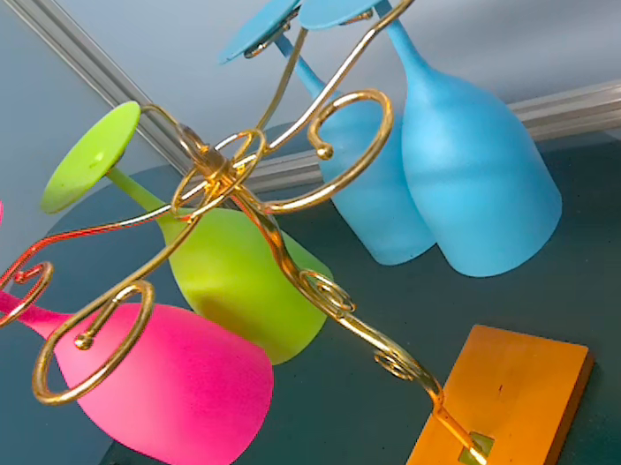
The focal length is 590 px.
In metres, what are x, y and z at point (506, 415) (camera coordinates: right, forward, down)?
(0.164, 0.462, 0.141)

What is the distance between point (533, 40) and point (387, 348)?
0.368m

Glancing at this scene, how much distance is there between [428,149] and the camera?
0.327 metres

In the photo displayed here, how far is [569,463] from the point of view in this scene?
41.7 centimetres

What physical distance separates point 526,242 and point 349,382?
344 millimetres

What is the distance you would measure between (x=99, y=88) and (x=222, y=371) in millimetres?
725

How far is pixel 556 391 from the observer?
0.443 metres

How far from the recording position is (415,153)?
1.093 ft

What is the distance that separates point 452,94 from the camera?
32.1cm

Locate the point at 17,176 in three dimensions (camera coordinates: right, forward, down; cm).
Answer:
(-37.6, 91.2, -6.4)

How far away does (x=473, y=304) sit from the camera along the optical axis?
1.926ft

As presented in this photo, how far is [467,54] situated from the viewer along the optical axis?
0.633 m

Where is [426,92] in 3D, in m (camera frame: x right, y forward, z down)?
(0.065, 0.322, -0.070)

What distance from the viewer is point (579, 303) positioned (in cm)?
50.3

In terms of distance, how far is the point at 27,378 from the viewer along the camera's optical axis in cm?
88.9

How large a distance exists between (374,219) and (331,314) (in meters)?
0.076
